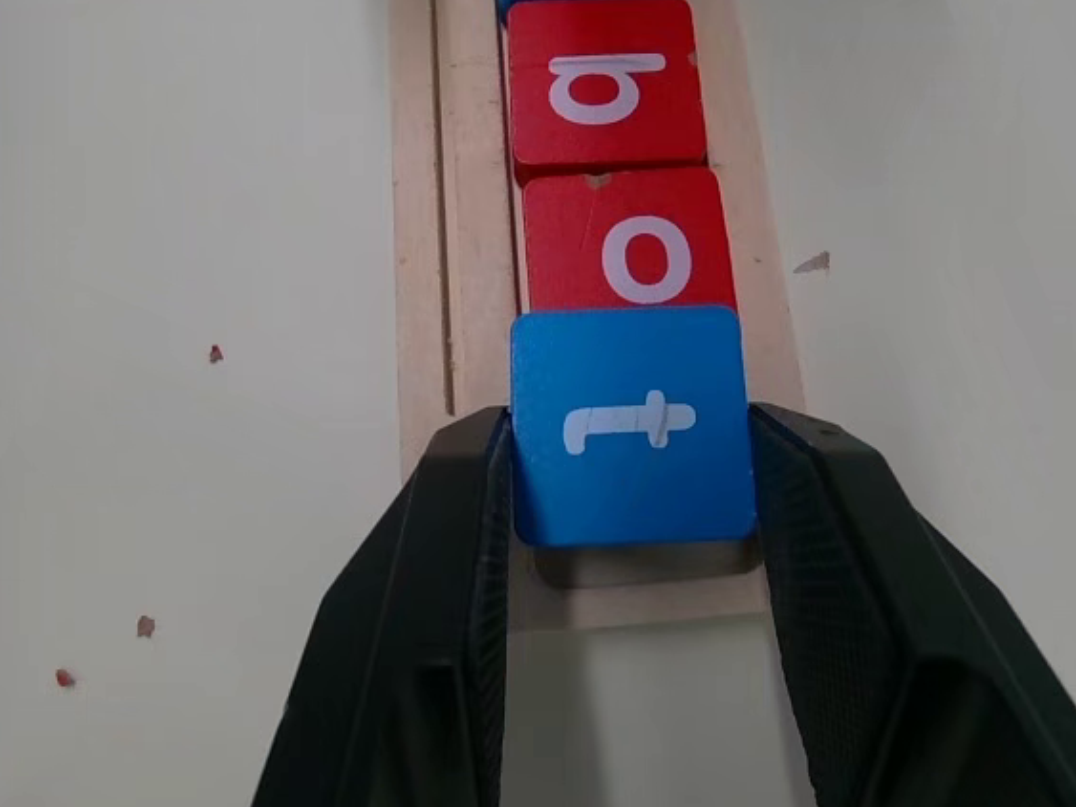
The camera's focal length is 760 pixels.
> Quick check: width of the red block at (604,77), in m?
0.027 m
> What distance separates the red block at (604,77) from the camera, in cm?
10.8 cm
